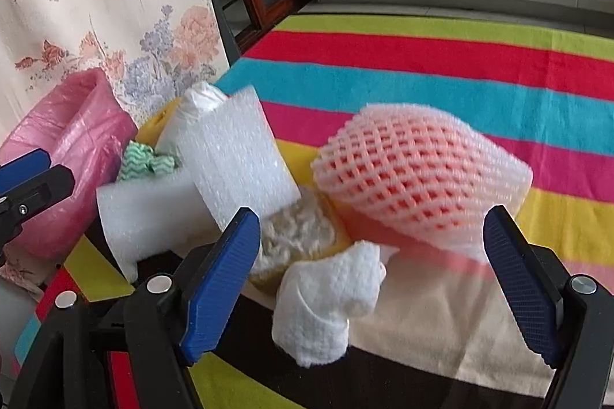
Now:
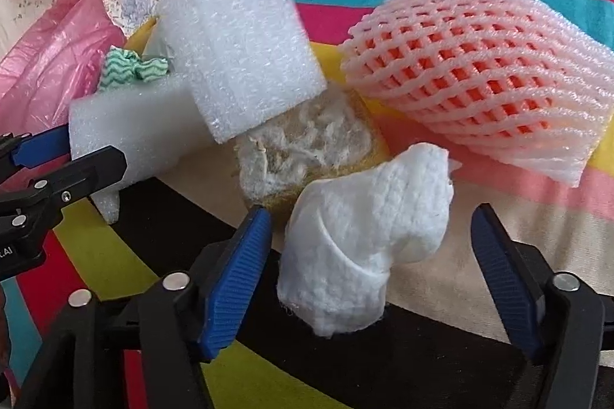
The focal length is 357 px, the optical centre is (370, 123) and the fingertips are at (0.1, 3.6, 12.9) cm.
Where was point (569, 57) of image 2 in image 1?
[476, 172]
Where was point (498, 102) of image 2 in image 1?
[419, 209]
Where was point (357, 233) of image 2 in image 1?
[320, 299]
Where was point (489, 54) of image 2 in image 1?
[413, 175]
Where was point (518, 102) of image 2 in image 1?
[433, 208]
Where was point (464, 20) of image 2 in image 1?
[398, 148]
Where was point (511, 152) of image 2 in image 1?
[435, 240]
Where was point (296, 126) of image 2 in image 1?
[282, 221]
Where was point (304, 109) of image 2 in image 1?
[287, 210]
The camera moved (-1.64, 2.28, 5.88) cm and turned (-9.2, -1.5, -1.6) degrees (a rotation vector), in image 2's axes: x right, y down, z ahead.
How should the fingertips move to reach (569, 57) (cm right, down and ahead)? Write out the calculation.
In image 1: (476, 172)
Lens distortion: too large to triangulate
Estimated depth ≈ 11.7 cm
Right of the camera ≈ 7.5 cm
Down from the camera ≈ -2.5 cm
From the fingertips = (right, down, depth) - fingertips = (7.5, -2.5, 11.7) - (0.1, 3.6, 12.9) = (7.4, -6.1, -1.2) cm
Is that point where the fingertips would close? no
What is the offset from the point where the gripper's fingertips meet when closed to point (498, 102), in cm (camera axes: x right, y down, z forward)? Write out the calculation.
In image 1: (419, 209)
Lens distortion: too large to triangulate
Estimated depth ≈ 11.7 cm
Right of the camera ≈ 4.4 cm
Down from the camera ≈ -0.7 cm
From the fingertips = (right, down, depth) - fingertips = (4.4, -0.7, 11.7) - (0.1, 3.6, 12.9) = (4.3, -4.3, -1.2) cm
Is that point where the fingertips would close? no
